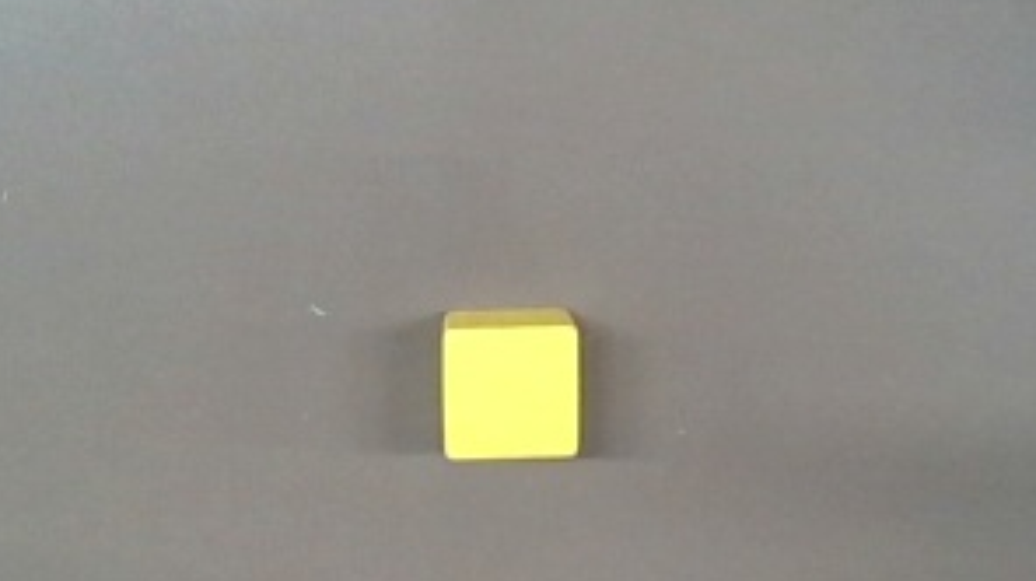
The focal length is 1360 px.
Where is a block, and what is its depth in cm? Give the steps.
Position in the image: (512, 386)
Endpoints: (512, 309), (512, 460)
Size in the image = 460 − 309 = 151 px
Actual size ≈ 5.6 cm
Depth = focal length × actual size / size in the image = 1360 × 5.6 / 151 = 50.4 cm
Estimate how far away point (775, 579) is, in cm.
56.1
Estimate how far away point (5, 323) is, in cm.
54.6
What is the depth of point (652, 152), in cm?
52.8
